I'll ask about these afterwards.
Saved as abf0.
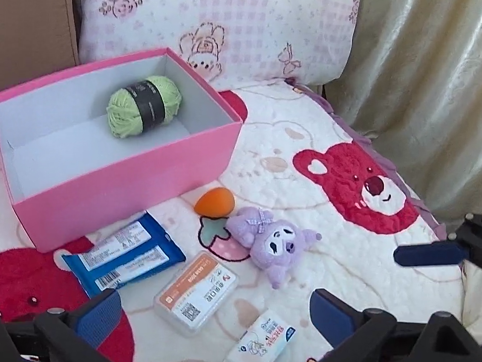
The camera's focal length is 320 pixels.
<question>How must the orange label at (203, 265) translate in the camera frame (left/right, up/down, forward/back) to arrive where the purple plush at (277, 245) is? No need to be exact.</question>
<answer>Right by 3 inches / up by 1 inch / forward by 1 inch</answer>
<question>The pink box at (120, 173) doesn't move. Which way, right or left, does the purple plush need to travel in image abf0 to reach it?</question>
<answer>Left</answer>
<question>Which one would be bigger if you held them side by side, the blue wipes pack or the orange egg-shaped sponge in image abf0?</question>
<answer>The blue wipes pack</answer>
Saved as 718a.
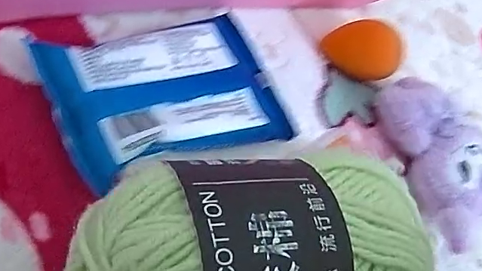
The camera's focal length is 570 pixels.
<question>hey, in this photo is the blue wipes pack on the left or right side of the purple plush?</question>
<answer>Left</answer>
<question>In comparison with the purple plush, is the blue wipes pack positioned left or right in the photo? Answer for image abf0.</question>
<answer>Left</answer>
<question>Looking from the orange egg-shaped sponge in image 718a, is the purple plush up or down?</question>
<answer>Down</answer>
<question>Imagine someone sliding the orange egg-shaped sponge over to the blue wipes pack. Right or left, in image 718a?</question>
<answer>Left</answer>
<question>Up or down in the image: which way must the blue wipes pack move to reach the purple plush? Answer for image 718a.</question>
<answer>Down</answer>
